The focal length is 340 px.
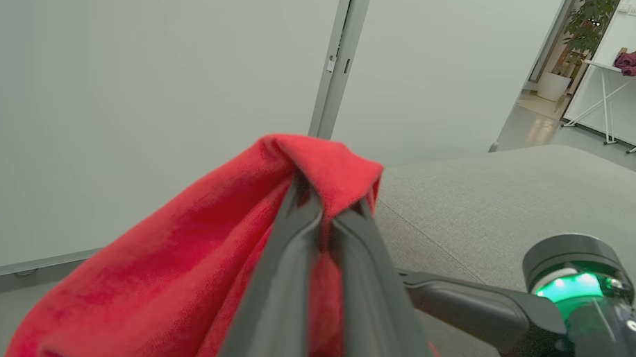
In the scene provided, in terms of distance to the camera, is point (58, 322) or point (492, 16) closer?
point (58, 322)

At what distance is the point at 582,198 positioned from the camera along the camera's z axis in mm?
696

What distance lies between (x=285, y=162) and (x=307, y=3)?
64.6 centimetres

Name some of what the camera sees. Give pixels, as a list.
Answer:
- potted plant (591,20)

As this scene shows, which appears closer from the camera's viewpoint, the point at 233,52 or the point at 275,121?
the point at 233,52

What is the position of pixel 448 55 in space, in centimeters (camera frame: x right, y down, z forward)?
(38.7, -36.4, 97.3)

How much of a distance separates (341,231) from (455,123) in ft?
4.038

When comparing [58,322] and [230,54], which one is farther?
[230,54]

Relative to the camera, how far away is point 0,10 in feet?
1.298

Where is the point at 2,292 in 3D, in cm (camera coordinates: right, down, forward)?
(-57.9, 21.1, 61.2)

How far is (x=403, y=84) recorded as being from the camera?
92.8 cm

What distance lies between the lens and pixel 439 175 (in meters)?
0.653

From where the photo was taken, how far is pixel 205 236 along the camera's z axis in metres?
0.103

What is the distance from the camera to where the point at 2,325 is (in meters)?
0.565

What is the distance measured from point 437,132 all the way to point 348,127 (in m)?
0.411

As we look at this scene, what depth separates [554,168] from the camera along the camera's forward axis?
829mm

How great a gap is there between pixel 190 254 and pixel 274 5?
0.614 meters

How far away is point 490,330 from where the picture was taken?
0.135 metres
